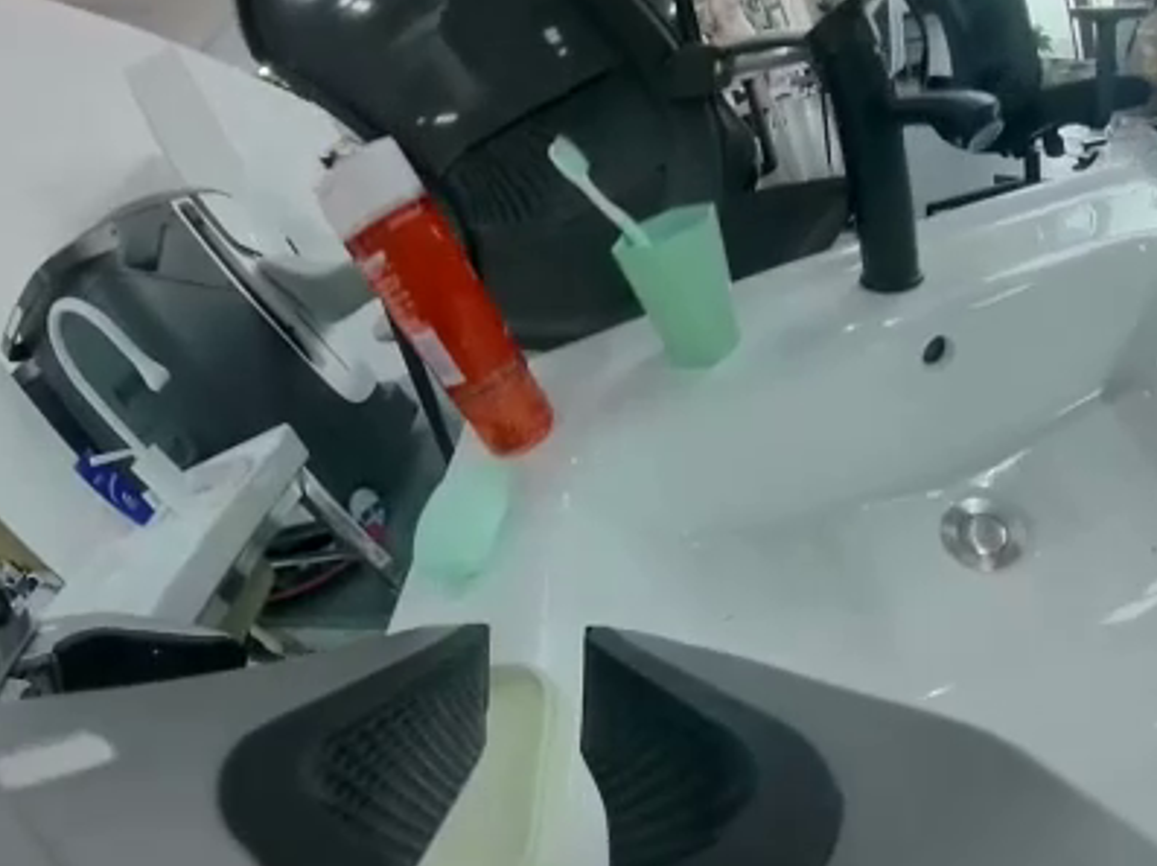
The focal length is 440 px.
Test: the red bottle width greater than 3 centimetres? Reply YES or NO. YES
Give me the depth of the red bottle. It's about 21.0 centimetres away.
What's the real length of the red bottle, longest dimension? Probably 21.2 centimetres.
